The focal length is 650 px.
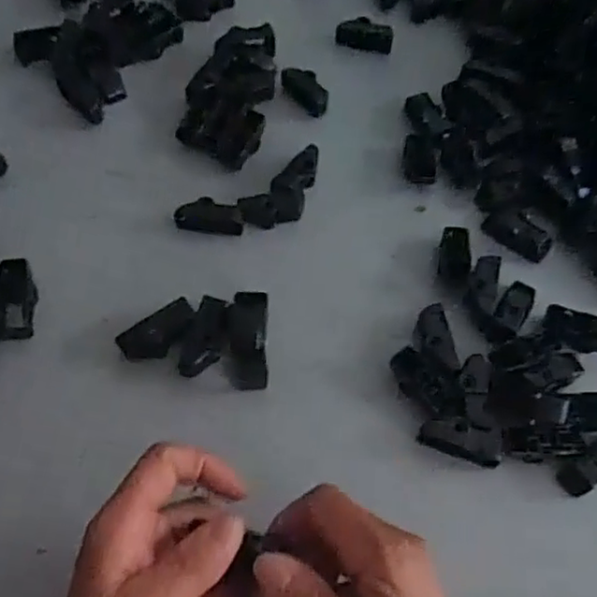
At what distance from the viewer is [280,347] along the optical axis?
0.410m

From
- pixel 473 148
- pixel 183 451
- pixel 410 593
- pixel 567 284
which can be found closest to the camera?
pixel 410 593

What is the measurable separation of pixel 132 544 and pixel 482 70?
1.398 feet

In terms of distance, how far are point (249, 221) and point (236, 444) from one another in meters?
0.156

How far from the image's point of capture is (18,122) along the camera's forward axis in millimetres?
493

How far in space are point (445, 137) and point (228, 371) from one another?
0.240 meters

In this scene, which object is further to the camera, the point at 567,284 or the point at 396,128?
the point at 396,128

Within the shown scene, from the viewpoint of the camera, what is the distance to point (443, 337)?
0.400 metres

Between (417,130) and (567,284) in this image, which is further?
(417,130)

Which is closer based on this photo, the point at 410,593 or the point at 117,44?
the point at 410,593

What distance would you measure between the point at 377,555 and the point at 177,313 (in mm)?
195

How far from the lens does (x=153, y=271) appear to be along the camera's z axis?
0.430 meters

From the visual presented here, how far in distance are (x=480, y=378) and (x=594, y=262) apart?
123mm

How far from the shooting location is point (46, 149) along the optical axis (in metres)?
0.479

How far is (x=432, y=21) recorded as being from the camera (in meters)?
0.555

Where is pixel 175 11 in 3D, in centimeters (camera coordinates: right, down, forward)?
(-10.4, -24.3, 55.2)

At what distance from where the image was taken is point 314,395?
0.391 meters

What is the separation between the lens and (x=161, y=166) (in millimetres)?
469

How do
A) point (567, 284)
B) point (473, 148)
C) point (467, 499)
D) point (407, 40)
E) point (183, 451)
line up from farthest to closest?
point (407, 40) → point (473, 148) → point (567, 284) → point (467, 499) → point (183, 451)

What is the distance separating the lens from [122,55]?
520 millimetres

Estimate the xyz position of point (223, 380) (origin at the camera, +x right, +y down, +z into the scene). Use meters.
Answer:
(-0.045, 0.049, 0.394)

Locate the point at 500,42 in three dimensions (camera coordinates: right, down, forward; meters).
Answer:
(0.160, -0.203, 0.521)

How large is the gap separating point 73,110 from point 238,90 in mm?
126
